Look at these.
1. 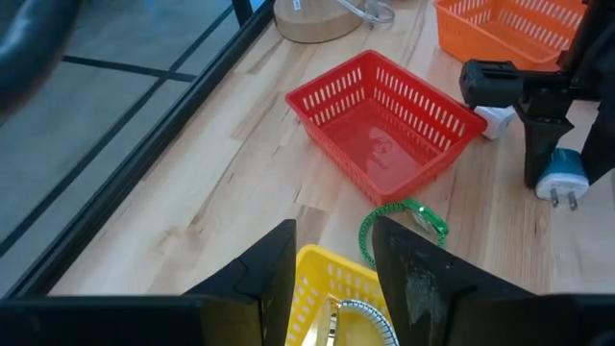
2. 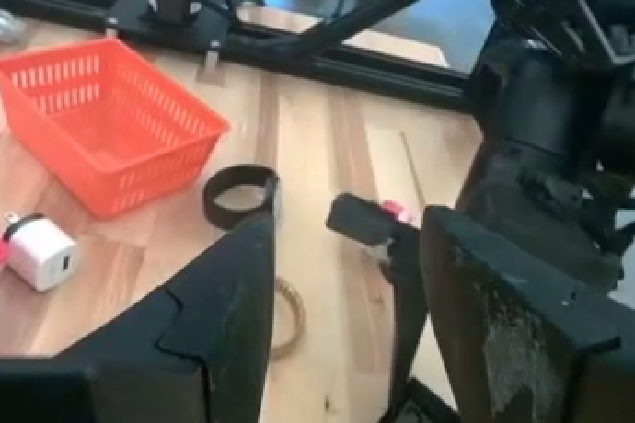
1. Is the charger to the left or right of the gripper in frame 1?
Right
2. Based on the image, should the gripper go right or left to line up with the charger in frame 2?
Left
